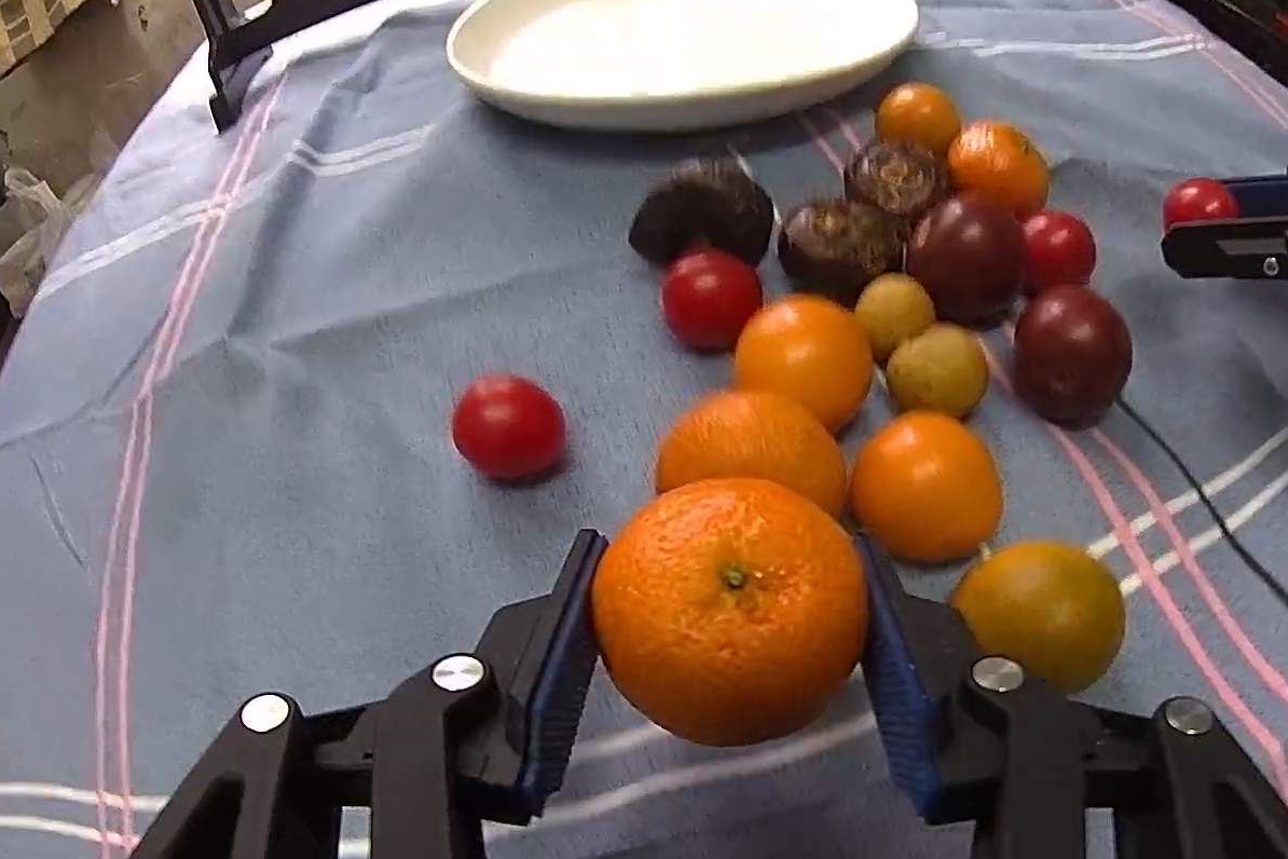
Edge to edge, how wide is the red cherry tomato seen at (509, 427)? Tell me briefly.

3 cm, roughly.

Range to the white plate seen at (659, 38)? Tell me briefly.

About 34 cm from the camera.

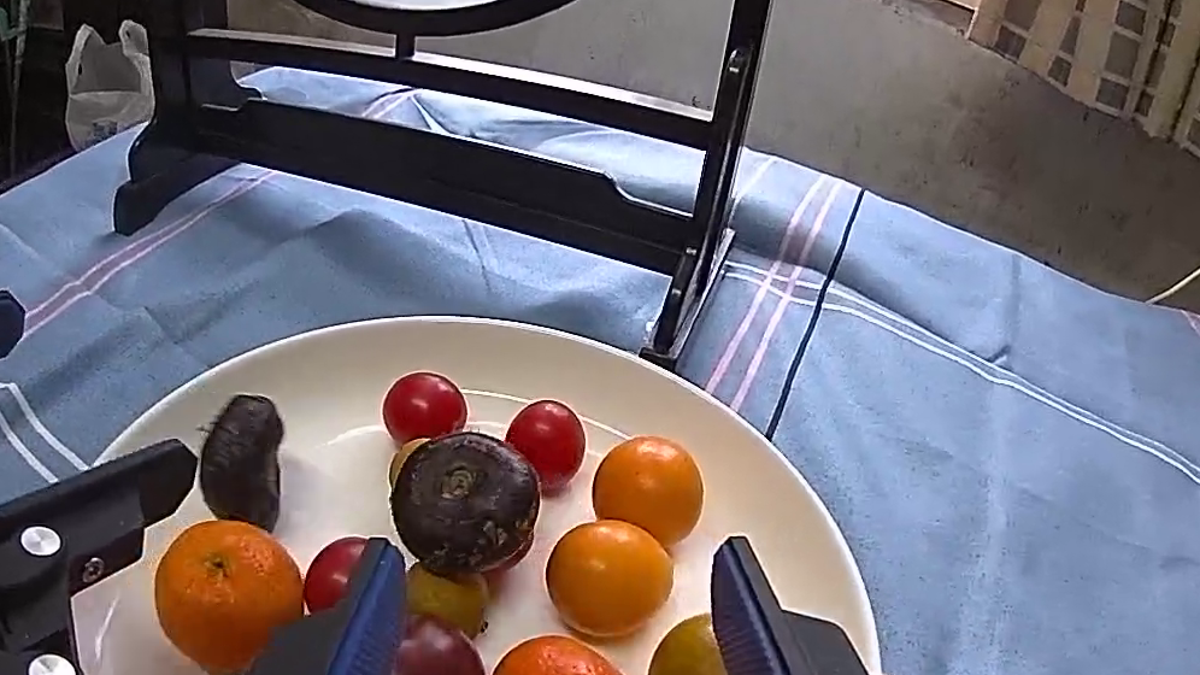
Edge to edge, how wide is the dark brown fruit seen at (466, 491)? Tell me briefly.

4 cm, roughly.

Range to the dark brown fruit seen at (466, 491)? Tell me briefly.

About 20 cm from the camera.

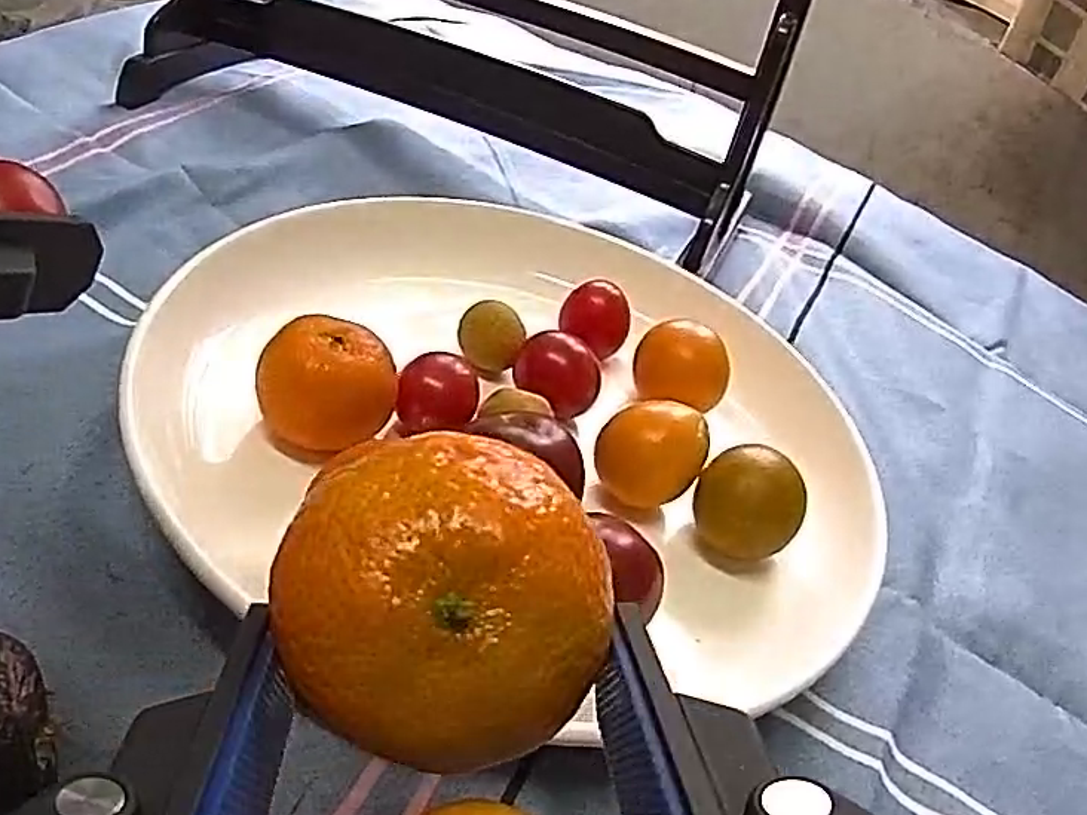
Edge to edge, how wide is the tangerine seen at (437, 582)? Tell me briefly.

4 cm, roughly.

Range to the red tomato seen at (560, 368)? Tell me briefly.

About 32 cm from the camera.

